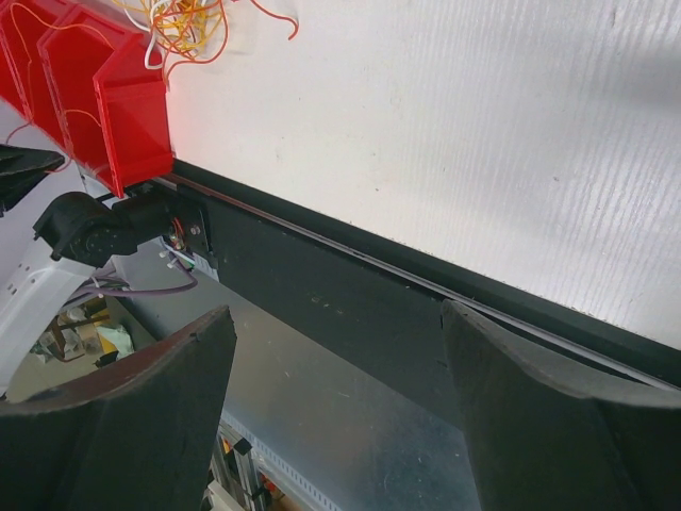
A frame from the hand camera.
Operator: Give the distance from the end effector fingertips to the red plastic bin at (x=98, y=75). No need to be exact. Tell me briefly.
Robot: It measures 40 cm.
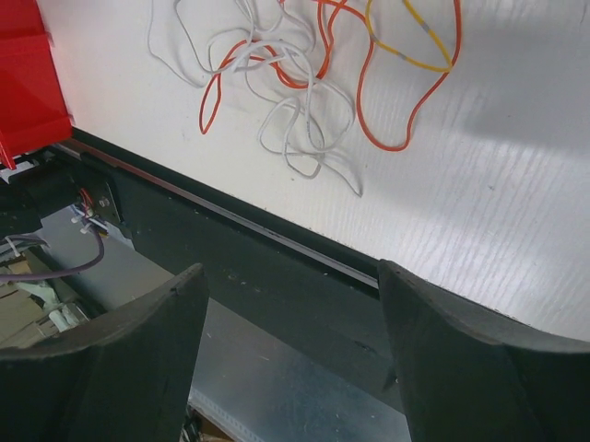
Operator: Give the distance from the end effector fingertips to the red plastic bin at (x=33, y=112). No need to be exact. Tell me briefly.
Robot: It measures 39 cm.
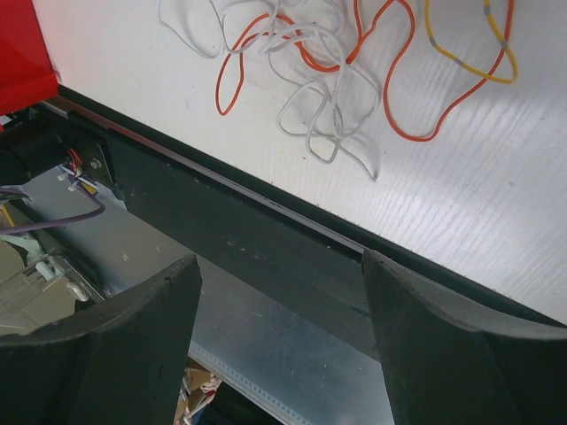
Operator: Give the distance from the end effector fingertips to the red plastic bin at (x=28, y=81). No need to be exact. Tell me briefly.
Robot: It measures 37 cm.
